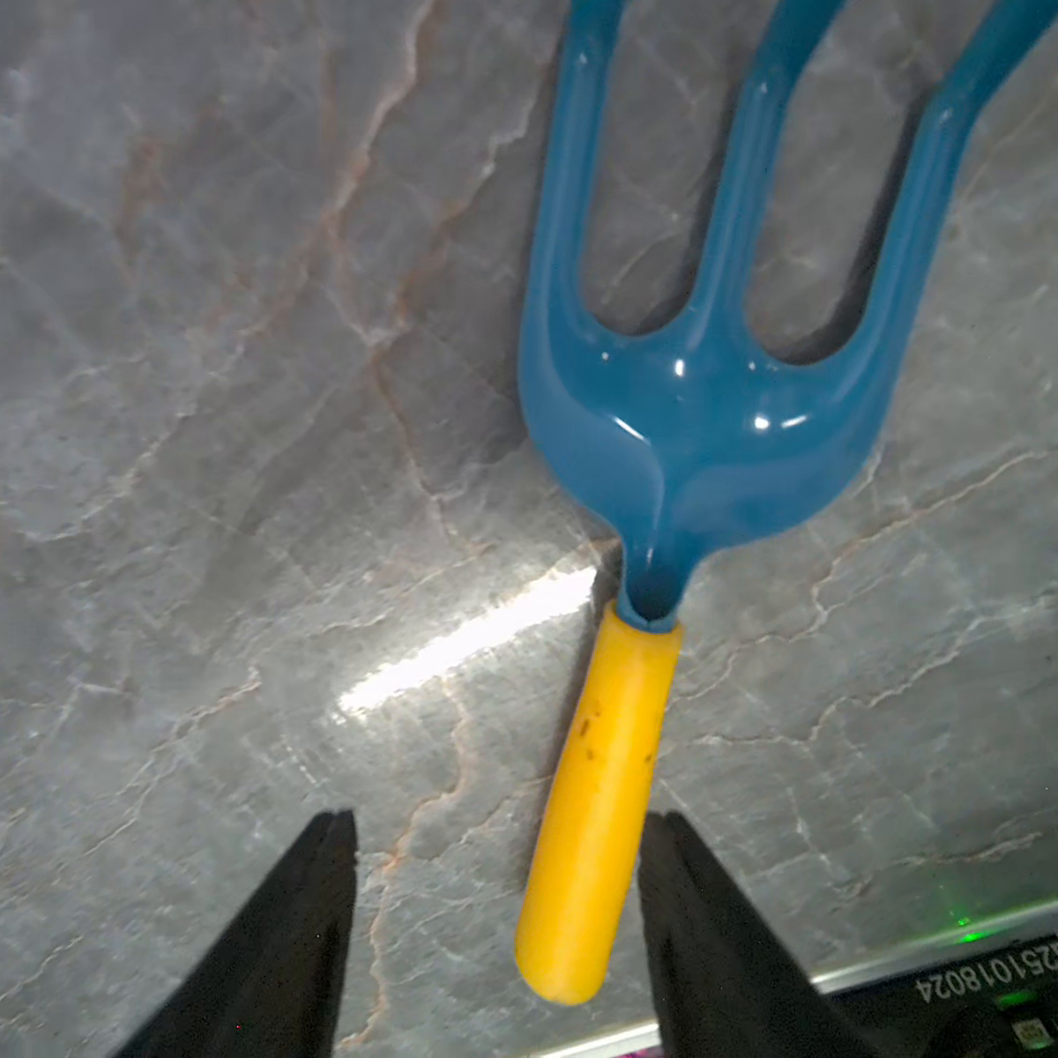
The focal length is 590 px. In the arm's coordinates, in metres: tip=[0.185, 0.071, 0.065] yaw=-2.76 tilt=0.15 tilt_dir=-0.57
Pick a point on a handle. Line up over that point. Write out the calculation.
Handle: at (603, 805)
Going straight down, the gripper lands at: (514, 655)
Offset right in the image ≈ 0.021 m
Offset up in the image ≈ -0.020 m
Image right, in the arm's axes = (cos(yaw), sin(yaw)) = (cos(-2.76), sin(-2.76)) = (-0.928, -0.372)
Image up, in the arm's axes = (-sin(yaw), cos(yaw)) = (0.372, -0.928)
Move = offset right * image right + offset up * image up = 0.021 * (-0.928, -0.372) + (-0.020) * (0.372, -0.928) = (-0.027, 0.011) m
Goal = tip + move = (0.185, 0.071) + (-0.027, 0.011) = (0.158, 0.082) m
Distance to move = sqrt((-0.027)^2 + 0.011^2) = 0.029 m
Lined up before moving (within 0.02 m)? 0.029 >= 0.02, so no
